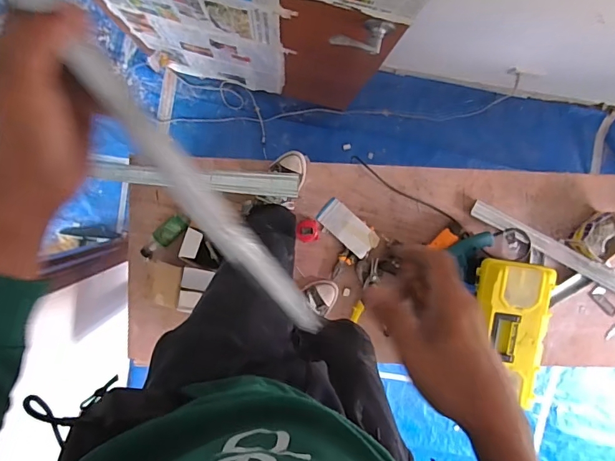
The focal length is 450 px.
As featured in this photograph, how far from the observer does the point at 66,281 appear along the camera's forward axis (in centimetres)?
144.3

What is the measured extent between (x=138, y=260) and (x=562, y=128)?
1.868 m

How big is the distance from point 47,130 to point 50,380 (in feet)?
4.243

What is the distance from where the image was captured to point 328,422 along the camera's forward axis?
0.377 metres

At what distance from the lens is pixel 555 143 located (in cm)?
201.0

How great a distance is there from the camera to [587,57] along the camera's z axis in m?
1.955

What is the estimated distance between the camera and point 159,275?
1247mm

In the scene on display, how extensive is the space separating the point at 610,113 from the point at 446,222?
3.970ft

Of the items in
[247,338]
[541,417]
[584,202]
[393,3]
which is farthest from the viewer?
[541,417]

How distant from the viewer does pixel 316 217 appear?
52.36 inches

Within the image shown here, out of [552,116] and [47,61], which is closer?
[47,61]

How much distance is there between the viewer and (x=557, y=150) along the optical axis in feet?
6.616

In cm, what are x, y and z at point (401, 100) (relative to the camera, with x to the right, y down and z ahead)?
(39.6, -54.8, 189.1)

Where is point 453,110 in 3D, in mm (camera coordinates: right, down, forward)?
(624, -512, 1914)

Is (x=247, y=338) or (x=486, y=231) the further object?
(x=486, y=231)

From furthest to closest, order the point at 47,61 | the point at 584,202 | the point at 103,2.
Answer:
the point at 584,202 → the point at 103,2 → the point at 47,61

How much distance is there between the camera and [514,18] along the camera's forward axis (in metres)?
2.096

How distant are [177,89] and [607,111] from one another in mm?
1855

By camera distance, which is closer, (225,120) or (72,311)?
(72,311)

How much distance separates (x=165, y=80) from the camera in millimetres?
1855

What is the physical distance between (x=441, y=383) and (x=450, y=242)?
1.008 meters

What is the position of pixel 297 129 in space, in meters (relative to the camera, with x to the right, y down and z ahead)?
(-0.044, -0.431, 1.920)

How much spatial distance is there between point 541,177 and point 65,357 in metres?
1.532
